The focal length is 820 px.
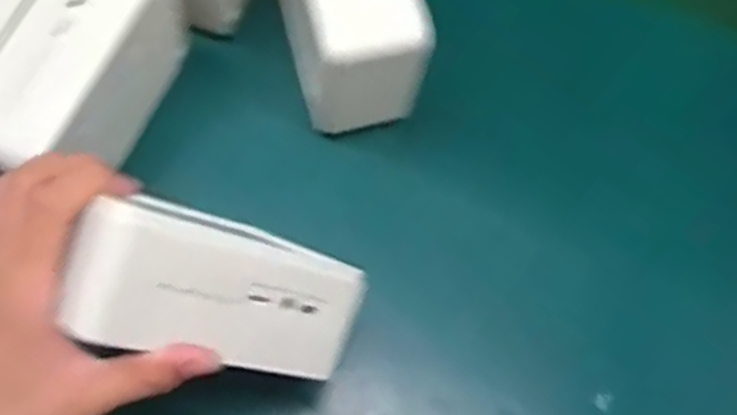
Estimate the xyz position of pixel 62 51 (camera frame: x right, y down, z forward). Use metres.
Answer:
(-0.156, -0.080, 0.401)

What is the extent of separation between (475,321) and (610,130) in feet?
0.50

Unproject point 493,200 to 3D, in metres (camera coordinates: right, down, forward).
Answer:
(0.082, -0.005, 0.564)

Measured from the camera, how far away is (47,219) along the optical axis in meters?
0.33

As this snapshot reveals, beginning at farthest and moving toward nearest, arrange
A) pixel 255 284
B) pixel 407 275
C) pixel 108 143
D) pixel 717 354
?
1. pixel 407 275
2. pixel 717 354
3. pixel 108 143
4. pixel 255 284

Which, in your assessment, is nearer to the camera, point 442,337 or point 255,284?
point 255,284

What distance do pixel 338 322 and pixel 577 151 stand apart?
24.1 cm

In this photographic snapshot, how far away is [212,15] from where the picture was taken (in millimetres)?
480

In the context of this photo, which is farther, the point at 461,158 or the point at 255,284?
the point at 461,158

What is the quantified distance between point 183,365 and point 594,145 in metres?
0.33

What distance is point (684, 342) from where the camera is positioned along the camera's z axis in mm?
529

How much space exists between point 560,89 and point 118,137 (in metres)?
0.29

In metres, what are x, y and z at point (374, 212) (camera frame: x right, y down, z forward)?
(0.003, 0.003, 0.566)

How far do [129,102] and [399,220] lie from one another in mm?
202

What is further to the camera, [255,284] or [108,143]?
[108,143]

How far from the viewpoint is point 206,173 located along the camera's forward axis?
53.5 cm

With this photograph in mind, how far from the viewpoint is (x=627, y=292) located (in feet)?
1.79

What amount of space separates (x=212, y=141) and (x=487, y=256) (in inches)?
7.81

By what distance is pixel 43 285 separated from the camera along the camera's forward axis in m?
0.32

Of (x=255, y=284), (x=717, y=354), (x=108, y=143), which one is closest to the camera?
(x=255, y=284)

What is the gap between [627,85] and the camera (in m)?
0.55

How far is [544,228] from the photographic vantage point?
0.56 m

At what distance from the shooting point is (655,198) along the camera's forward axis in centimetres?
54.4
